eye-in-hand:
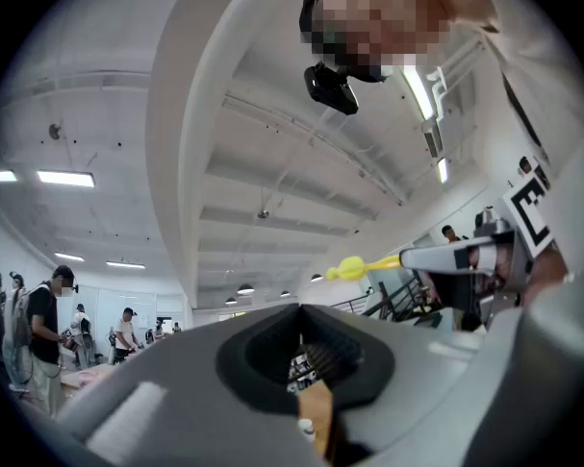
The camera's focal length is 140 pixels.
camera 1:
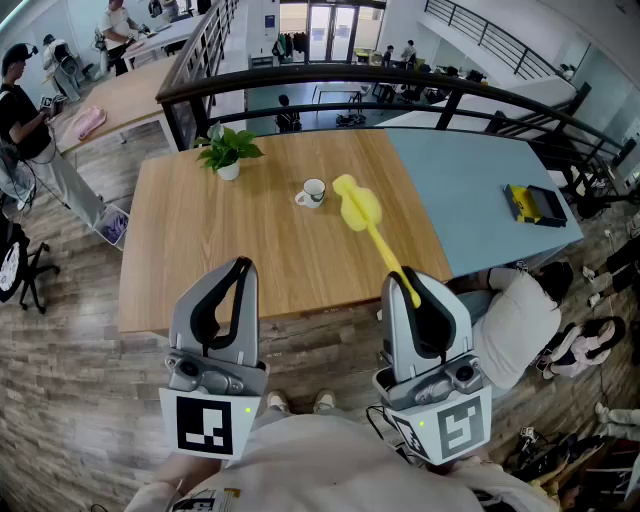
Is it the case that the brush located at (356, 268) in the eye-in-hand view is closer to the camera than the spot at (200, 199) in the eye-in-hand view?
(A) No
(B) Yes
B
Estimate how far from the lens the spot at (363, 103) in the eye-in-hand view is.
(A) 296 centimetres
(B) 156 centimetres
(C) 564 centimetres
B
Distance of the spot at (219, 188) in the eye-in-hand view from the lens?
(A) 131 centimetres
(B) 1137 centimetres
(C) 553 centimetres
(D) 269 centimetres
D
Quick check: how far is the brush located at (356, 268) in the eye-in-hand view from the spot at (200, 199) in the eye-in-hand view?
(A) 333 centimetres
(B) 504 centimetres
A
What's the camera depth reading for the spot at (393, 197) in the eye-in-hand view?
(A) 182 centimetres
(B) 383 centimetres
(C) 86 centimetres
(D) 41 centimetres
B
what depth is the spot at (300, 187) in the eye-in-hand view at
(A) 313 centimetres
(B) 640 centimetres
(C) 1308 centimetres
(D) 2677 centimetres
A
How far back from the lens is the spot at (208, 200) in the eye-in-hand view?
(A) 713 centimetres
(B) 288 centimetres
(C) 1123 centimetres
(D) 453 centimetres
B
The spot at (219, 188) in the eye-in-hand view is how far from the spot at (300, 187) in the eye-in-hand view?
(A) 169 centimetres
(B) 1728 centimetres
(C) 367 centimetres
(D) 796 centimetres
A
